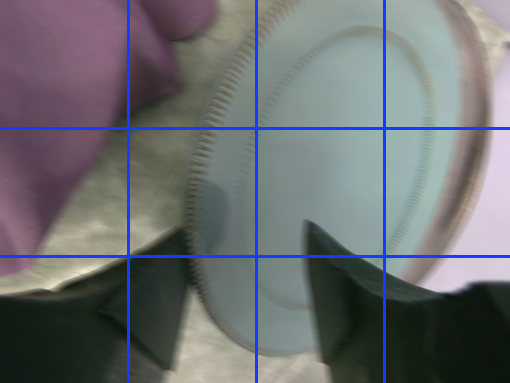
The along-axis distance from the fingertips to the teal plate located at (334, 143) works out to 5.8 cm.
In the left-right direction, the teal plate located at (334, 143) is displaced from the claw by 4.8 cm right.
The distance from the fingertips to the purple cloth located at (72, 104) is 9.1 cm.
